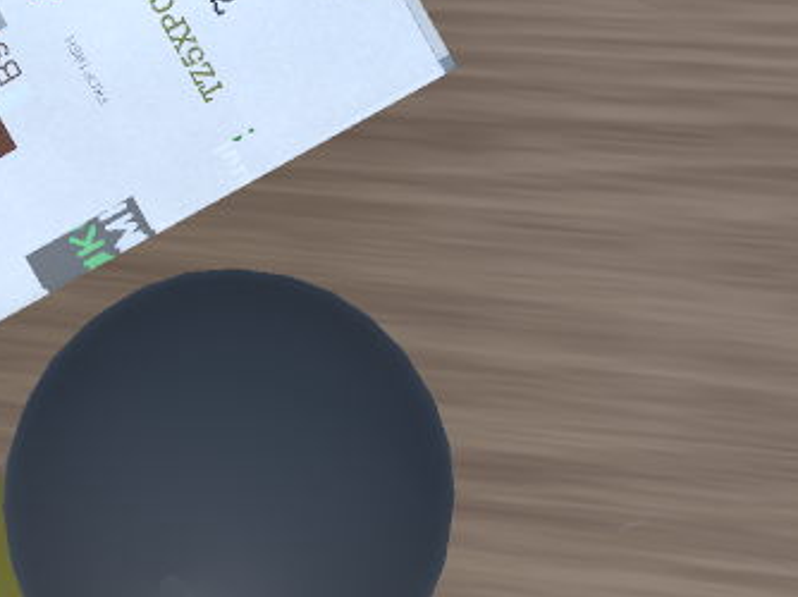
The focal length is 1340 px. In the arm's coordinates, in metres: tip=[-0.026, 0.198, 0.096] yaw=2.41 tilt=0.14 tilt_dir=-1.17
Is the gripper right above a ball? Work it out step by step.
Ball: at (228, 500)
Spot straight below the gripper: (399, 506)
Error right in the image ~ -0.021 m
Error up in the image ~ 0.004 m
Image right, in the arm's axes = (cos(yaw), sin(yaw)) = (cos(2.41), sin(2.41)) = (-0.744, 0.668)
Image up, in the arm's axes = (-sin(yaw), cos(yaw)) = (-0.668, -0.744)
Move = error right * image right + error up * image up = -0.021 * (-0.744, 0.668) + 0.004 * (-0.668, -0.744) = (0.013, -0.017) m
Target = tip + move = (-0.026, 0.198) + (0.013, -0.017) = (-0.013, 0.181) m
Distance to move = sqrt(0.013**2 + (-0.017)**2) = 0.021 m
Lined up (within 0.02 m)? 0.021 >= 0.02, so no
